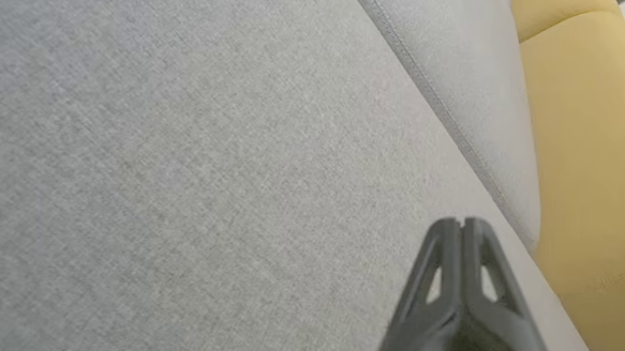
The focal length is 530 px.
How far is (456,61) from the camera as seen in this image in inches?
28.22

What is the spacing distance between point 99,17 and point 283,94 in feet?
0.314

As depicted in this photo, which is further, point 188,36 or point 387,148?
point 387,148

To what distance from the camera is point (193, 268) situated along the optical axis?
0.215 metres

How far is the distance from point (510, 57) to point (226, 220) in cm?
106.3

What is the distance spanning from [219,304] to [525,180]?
0.712 metres

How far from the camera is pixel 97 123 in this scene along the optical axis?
210 mm

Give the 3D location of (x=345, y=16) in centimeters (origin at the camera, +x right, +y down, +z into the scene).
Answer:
(2.6, -12.4, 41.9)

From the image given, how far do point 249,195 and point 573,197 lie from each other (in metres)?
0.823

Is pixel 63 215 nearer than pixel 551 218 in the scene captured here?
Yes

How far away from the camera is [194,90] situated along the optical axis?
0.818ft

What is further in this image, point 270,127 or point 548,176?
point 548,176

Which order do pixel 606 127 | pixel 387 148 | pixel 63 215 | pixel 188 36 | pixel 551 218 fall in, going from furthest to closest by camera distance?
pixel 606 127 > pixel 551 218 > pixel 387 148 > pixel 188 36 > pixel 63 215

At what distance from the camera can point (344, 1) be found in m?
0.439

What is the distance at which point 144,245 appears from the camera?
204 millimetres

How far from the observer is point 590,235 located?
2.636 ft

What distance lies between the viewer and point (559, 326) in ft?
1.790

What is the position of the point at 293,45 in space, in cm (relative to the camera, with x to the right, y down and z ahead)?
(-1.0, -7.7, 32.7)

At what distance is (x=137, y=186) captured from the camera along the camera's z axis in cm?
21.1

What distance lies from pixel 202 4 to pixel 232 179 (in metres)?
0.093

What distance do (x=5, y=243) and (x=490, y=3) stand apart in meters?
1.177

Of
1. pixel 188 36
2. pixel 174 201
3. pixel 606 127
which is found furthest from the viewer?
pixel 606 127

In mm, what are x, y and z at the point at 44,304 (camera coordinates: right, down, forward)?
(-77, 38, 177)
